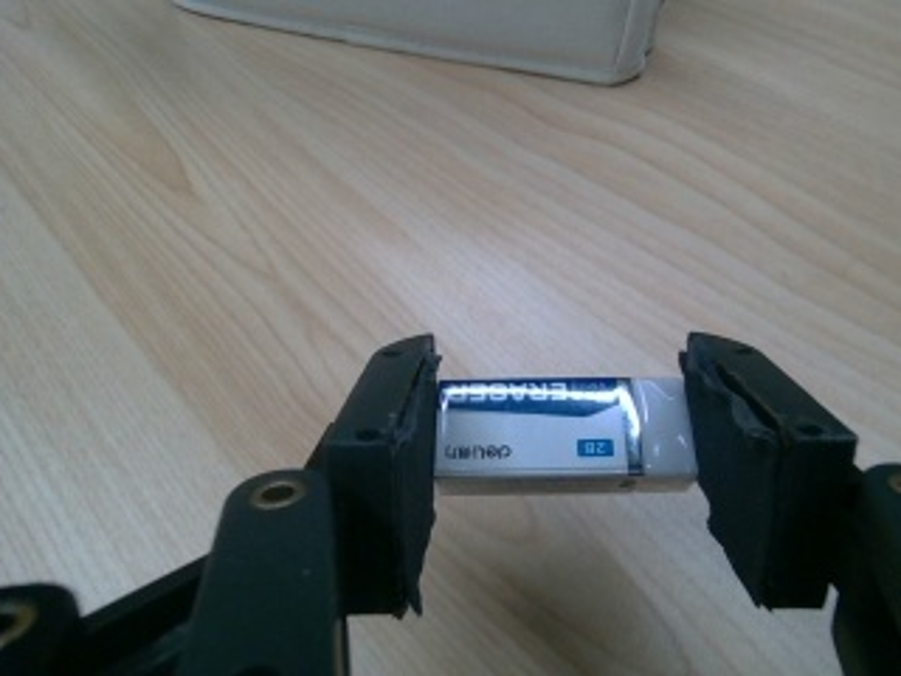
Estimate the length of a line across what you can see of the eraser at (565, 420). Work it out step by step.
Real size ≈ 1.6 cm
Opposite edges: (565, 378), (565, 491)
Size in pixels = 491 − 378 = 113 px
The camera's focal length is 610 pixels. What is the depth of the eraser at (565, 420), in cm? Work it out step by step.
Distance from the camera = focal length × real size / size in pixels = 610 × 1.6 / 113 = 8.6 cm
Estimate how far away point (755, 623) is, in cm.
12.1
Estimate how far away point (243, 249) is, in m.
0.180
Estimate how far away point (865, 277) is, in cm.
17.3
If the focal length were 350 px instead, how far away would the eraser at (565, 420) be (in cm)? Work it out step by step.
Distance from the camera = focal length × real size / size in pixels = 350 × 1.6 / 113 = 5.0 cm
